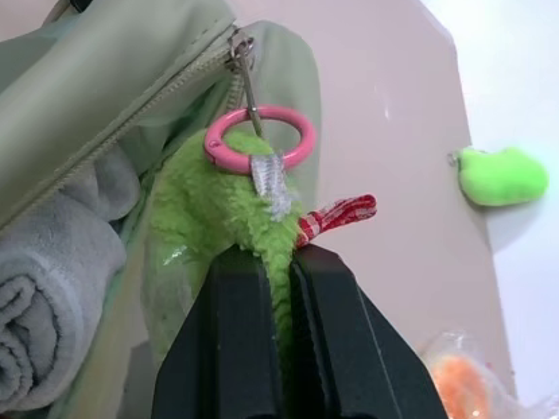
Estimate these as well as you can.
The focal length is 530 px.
To make the green plush keychain as far from the camera as the pink clip, which way would the green plush keychain need to move, toward the camera or away from the camera? Answer: toward the camera
Panning a tight window horizontally from the green plush keychain toward the pink clip: is that a pan to the right or left? Answer: left
Using only one horizontal arrow key, which one, left or right, walks a crosshair from the green plush keychain onto the pink clip? Answer: left
Which of the green plush keychain or the pink clip would a ball rolled straight from the camera at constant speed hit first, if aimed at each in turn? Answer: the pink clip
